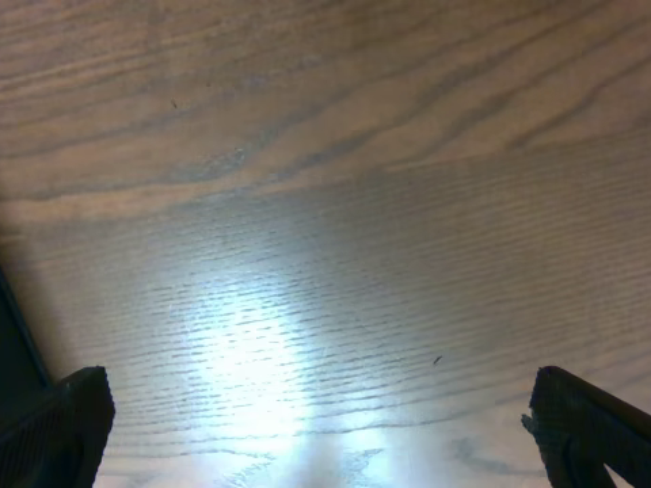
The 3D distance between the spot at x=332, y=437 and the spot at x=12, y=136 comes to 26.8 cm.
The camera is separated from the spot at x=502, y=458 by 29.1 cm.
From the lens, the spot at x=347, y=42 is about 22.5 cm away.
